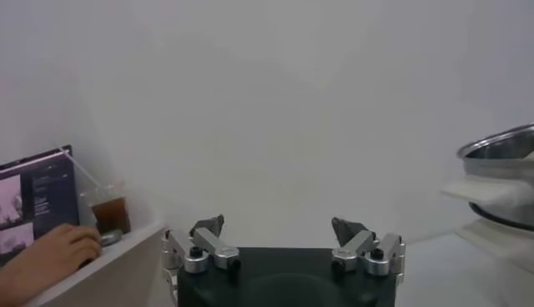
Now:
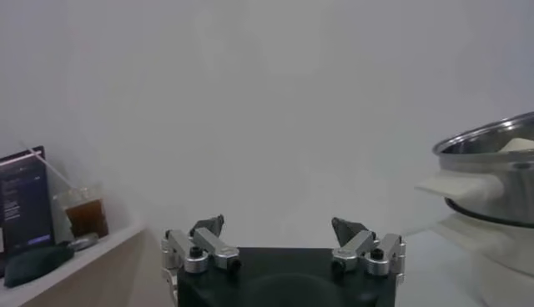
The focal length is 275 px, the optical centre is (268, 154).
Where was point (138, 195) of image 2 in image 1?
[159, 194]
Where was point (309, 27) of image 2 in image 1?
[329, 29]
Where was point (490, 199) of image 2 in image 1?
[520, 206]
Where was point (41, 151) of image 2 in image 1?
[69, 149]
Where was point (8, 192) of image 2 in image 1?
[38, 188]
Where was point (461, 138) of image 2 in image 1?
[487, 142]
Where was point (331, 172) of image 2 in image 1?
[350, 174]
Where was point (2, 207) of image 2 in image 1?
[33, 203]
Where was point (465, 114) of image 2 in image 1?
[489, 117]
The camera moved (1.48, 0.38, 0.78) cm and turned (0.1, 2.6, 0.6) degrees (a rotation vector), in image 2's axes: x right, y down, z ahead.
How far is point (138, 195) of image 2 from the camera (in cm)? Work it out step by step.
Match in image 1: (159, 194)
Lens distortion: small
Corrected for the turn = (159, 194) rotated by (-0.1, -2.6, -0.6) degrees = (145, 196)
Shift in x = 145 - 138 = 7 px, too small to triangulate
Estimated depth ~ 68.6 cm
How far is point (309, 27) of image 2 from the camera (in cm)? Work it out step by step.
Match in image 1: (329, 29)
Lens distortion: small
Corrected for the turn = (329, 29) rotated by (-0.1, -2.6, -0.6) degrees = (315, 30)
Shift in x = 315 - 309 = 6 px, too small to triangulate
Estimated depth ~ 61.9 cm
